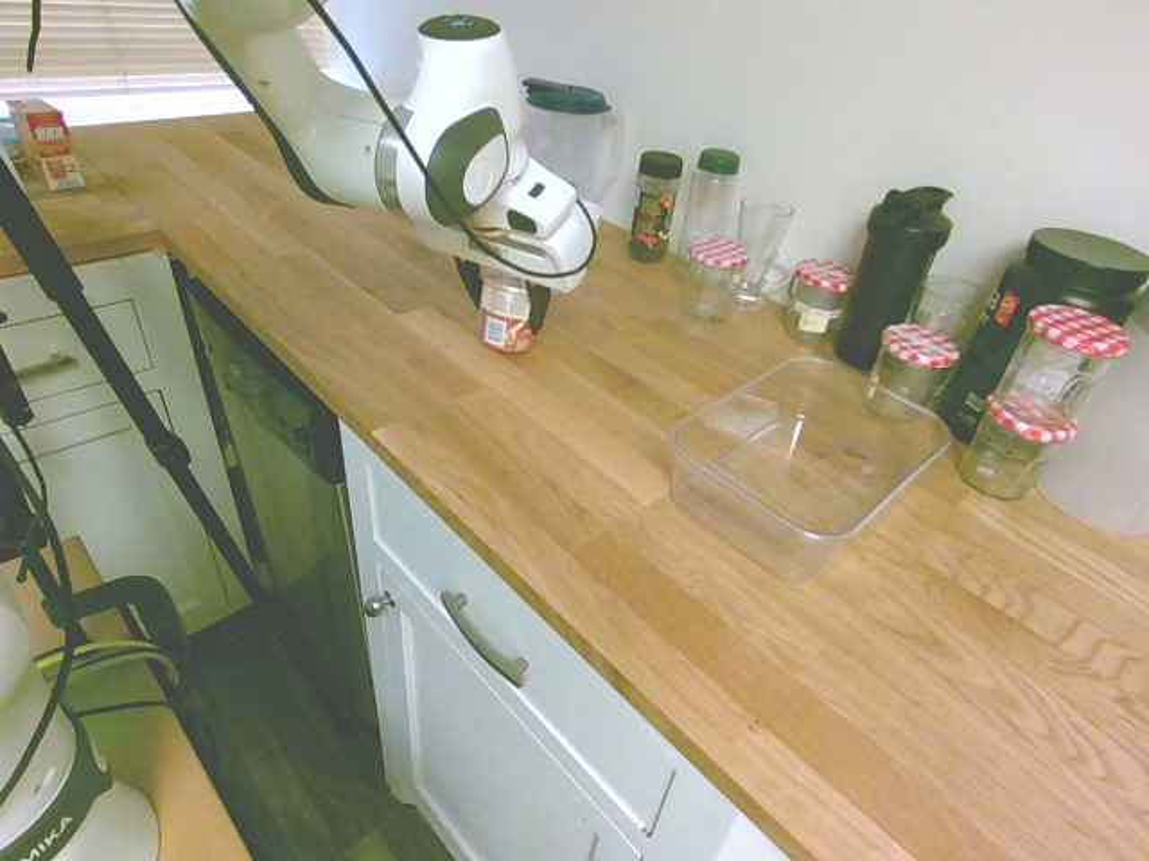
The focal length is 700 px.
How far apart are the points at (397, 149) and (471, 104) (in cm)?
7.2
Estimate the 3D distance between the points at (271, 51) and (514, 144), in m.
0.218
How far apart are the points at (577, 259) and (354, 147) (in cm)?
24.3
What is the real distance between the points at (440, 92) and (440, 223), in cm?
9.9
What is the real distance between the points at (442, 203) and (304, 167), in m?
0.126
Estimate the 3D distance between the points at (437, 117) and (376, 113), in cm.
5.2
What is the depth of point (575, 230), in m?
0.703
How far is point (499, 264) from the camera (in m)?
0.760
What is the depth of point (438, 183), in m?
0.550
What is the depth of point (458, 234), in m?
0.756
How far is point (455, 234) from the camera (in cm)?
75.8
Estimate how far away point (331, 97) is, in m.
0.568
